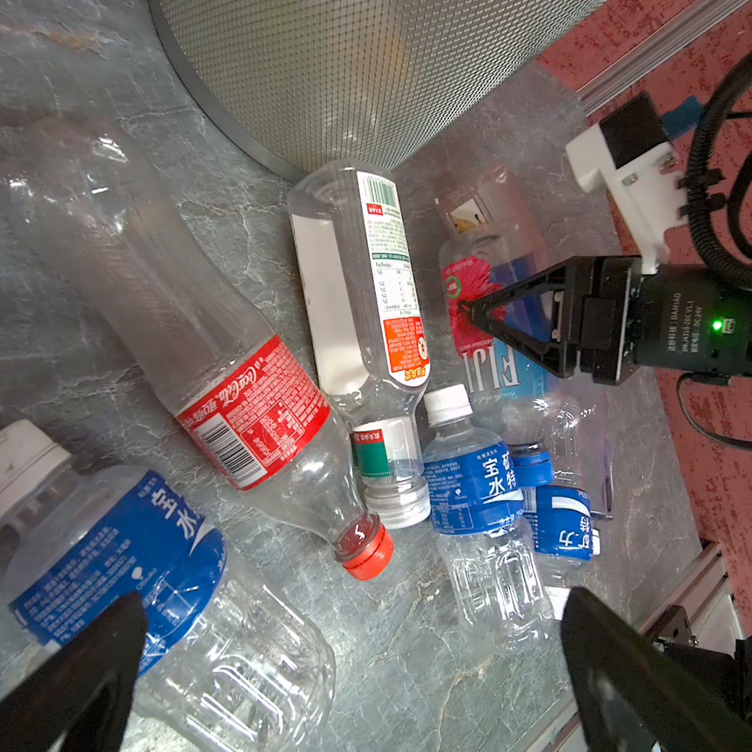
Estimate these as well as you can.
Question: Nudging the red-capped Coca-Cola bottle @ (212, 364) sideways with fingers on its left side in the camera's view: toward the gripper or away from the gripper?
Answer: toward the gripper

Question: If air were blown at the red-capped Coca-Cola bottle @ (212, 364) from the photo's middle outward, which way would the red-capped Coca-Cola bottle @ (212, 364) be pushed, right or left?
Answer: left

